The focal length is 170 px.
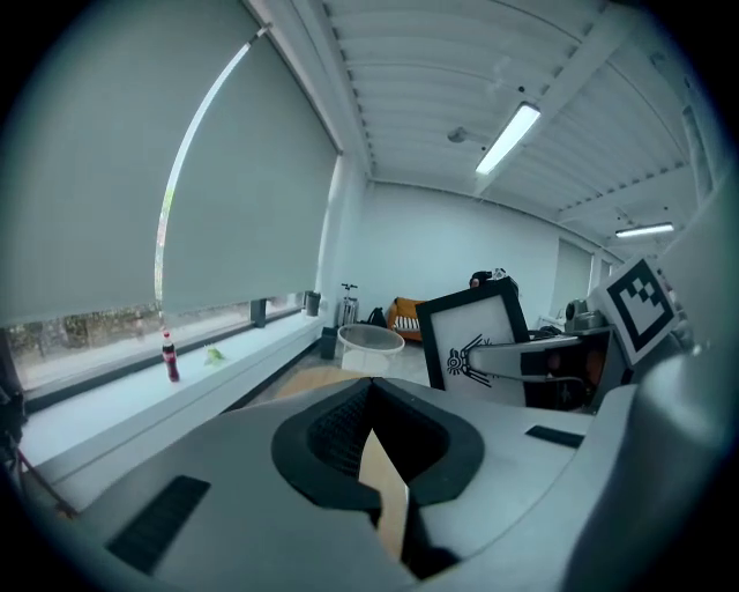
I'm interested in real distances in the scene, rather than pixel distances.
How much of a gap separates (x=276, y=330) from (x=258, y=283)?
0.47 metres

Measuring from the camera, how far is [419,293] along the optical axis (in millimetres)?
3204

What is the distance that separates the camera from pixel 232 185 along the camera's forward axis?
2.682ft

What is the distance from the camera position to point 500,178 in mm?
2216

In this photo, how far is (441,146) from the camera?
194.3 cm

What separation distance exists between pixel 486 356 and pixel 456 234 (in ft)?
11.44

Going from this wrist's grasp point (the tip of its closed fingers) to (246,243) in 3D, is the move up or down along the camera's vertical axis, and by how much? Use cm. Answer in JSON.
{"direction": "up", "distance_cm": 40.7}

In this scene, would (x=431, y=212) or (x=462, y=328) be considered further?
(x=431, y=212)

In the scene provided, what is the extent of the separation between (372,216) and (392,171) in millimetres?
953

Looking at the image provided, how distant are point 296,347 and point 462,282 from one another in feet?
9.83

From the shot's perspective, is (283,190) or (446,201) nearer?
(283,190)

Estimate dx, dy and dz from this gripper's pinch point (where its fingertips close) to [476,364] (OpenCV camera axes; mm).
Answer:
(96, 16, 36)

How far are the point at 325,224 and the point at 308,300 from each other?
40.42 inches

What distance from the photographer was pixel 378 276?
10.724ft

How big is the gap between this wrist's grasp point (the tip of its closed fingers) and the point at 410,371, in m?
2.12

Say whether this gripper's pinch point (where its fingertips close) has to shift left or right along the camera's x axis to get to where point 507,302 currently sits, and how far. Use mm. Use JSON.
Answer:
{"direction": "right", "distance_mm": 135}

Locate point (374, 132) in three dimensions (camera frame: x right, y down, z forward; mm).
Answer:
(79, -2253, 1927)

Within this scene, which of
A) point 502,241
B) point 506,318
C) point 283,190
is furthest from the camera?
point 502,241

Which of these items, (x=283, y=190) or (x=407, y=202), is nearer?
(x=283, y=190)

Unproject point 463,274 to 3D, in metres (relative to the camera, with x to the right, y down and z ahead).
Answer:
(1.802, -0.353, 3.076)

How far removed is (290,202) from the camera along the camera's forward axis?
1428 millimetres

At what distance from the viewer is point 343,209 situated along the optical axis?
7.257 feet

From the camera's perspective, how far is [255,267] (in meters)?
1.21

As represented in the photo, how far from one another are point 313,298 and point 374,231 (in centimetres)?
185.5

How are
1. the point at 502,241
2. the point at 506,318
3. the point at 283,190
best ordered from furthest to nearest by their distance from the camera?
1. the point at 502,241
2. the point at 283,190
3. the point at 506,318

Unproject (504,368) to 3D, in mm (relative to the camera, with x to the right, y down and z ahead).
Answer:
(118, 66, 123)

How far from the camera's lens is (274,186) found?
1173 mm
